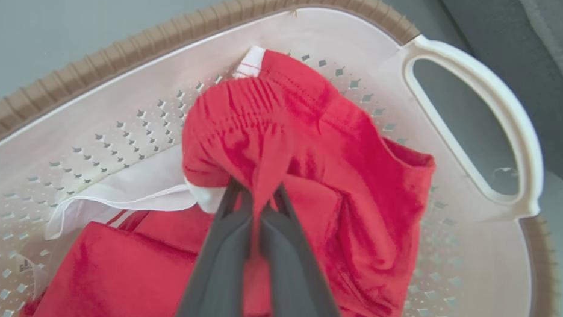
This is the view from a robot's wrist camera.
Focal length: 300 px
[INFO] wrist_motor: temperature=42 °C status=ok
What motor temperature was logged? The logged wrist motor temperature was 42 °C.
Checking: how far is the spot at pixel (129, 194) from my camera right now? 18.8 cm
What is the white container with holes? A laundry basket
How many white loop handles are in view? One
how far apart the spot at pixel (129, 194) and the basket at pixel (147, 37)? 11.3 cm
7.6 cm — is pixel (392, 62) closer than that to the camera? no
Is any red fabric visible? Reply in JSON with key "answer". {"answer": "yes"}
